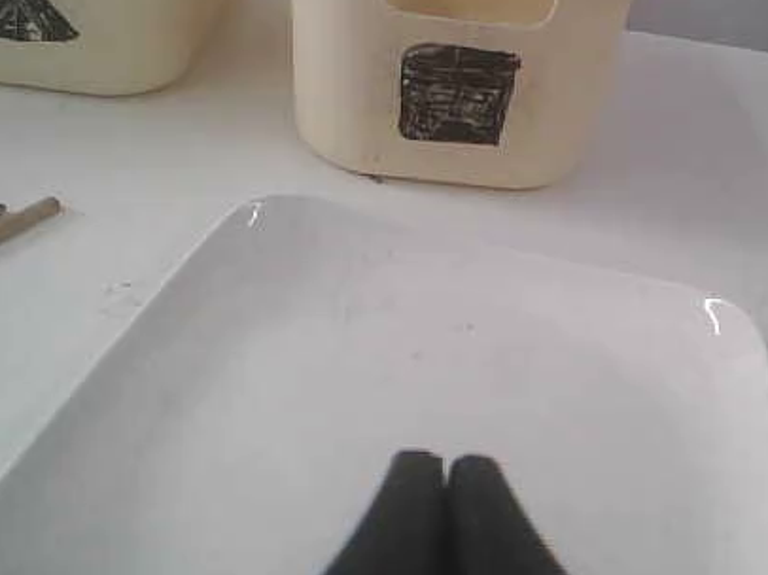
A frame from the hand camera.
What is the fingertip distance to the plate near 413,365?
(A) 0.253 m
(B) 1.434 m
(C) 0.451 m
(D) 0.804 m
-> A
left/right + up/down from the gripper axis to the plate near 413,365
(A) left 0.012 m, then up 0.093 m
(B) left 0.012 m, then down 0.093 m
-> B
